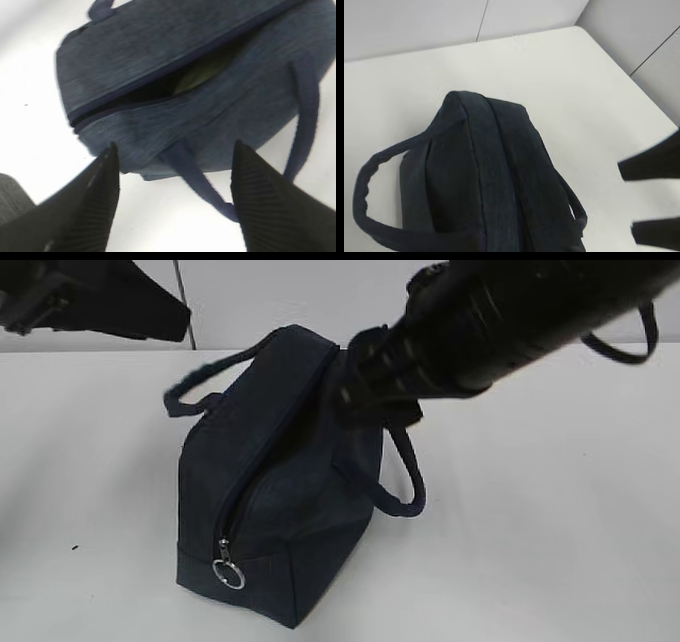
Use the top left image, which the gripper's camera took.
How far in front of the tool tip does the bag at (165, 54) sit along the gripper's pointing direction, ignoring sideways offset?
About 93 millimetres.

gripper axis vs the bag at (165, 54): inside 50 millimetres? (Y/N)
Y.

